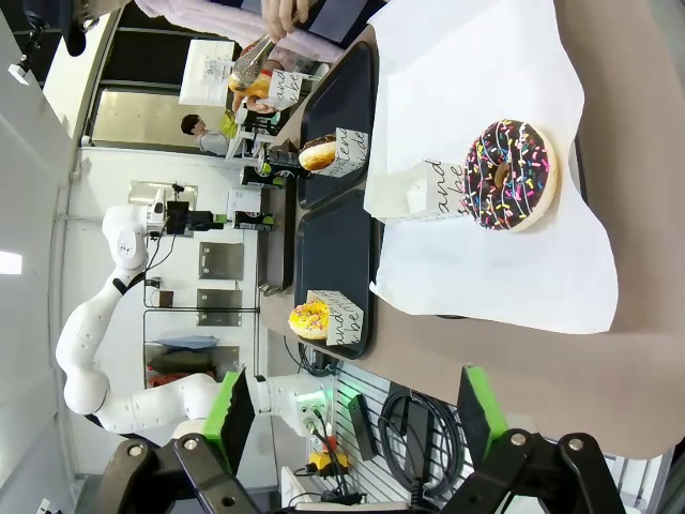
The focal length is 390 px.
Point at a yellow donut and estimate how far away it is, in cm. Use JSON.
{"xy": [307, 320], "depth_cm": 59.6}
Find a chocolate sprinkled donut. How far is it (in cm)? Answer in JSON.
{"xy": [510, 177], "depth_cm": 28.1}
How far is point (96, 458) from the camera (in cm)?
344.4
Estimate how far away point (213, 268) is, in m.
4.203
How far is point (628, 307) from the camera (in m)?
0.222
